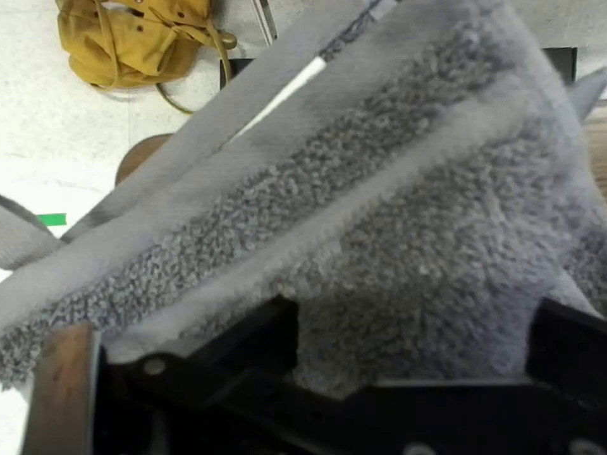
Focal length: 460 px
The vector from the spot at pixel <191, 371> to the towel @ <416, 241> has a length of 0.060m.
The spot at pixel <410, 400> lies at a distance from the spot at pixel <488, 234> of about 0.046m.
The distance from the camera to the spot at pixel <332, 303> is 0.121m.
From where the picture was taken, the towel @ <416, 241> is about 0.113m away.
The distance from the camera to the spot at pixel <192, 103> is 0.934m.
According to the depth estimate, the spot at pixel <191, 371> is 0.093m from the camera.
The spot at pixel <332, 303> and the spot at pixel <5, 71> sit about 1.088m from each other.
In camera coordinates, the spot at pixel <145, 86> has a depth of 0.931m.
